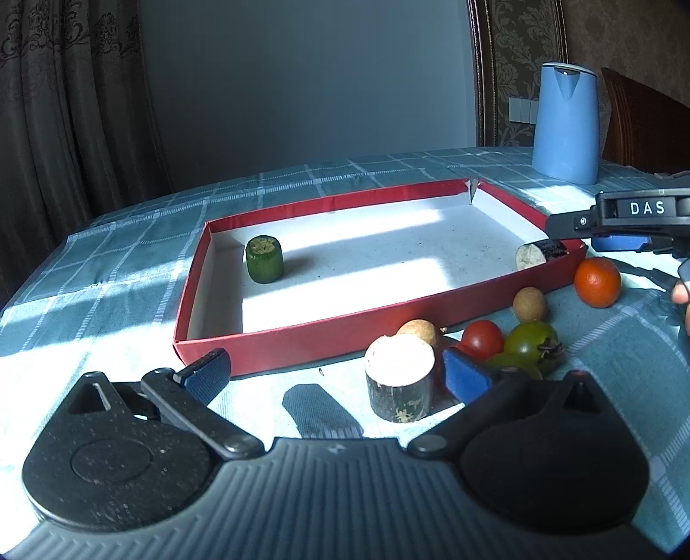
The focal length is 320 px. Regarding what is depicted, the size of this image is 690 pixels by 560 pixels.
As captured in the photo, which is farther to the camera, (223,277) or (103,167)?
(103,167)

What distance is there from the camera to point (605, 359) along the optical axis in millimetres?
141

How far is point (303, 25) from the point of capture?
878mm

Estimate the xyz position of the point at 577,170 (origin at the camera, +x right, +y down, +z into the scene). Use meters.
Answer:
(0.448, -0.191, 0.452)

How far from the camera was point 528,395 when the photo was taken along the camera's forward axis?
0.265 ft

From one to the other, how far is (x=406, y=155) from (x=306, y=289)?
503 millimetres

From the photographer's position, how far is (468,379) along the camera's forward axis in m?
0.106

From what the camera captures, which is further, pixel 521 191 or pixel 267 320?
pixel 521 191

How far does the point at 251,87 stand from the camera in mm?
1004

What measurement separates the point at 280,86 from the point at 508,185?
0.911m

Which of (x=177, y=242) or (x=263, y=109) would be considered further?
(x=263, y=109)

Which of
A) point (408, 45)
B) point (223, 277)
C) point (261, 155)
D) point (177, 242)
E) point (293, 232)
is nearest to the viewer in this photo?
point (223, 277)

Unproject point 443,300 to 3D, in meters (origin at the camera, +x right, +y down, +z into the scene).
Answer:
(0.063, 0.016, 0.183)

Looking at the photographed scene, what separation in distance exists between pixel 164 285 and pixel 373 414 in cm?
23.2

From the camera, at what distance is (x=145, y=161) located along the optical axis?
104.2 cm

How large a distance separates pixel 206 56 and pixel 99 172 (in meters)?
0.587

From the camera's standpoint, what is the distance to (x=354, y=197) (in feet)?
1.111

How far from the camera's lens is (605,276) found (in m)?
0.179

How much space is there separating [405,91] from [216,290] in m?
1.042

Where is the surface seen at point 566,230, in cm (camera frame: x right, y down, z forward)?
(15.5, -2.9, 17.6)

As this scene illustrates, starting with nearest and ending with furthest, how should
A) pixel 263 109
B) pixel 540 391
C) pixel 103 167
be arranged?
pixel 540 391
pixel 103 167
pixel 263 109

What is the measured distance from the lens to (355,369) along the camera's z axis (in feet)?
0.591

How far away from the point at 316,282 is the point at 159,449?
20.8cm
